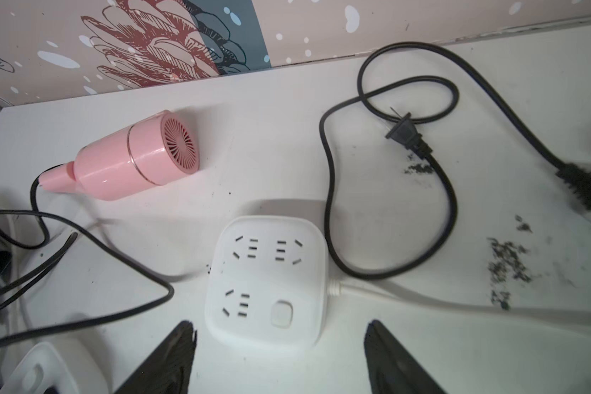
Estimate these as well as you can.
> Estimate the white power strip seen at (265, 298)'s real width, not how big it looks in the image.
98 mm
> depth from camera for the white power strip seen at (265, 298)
186 mm
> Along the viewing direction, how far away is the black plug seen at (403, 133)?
220 mm
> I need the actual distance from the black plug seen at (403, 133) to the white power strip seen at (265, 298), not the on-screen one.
182 mm
